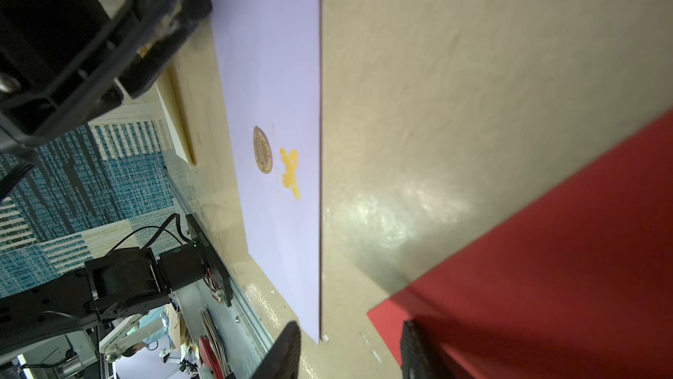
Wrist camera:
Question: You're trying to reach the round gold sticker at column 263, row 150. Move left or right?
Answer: left

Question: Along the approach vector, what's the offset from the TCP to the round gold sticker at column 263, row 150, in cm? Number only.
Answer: 8.2

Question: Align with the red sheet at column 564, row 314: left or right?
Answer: right

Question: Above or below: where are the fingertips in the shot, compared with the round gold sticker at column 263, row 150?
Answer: below

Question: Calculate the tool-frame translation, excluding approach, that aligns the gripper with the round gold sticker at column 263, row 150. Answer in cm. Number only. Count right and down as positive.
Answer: [-5.4, -4.5]

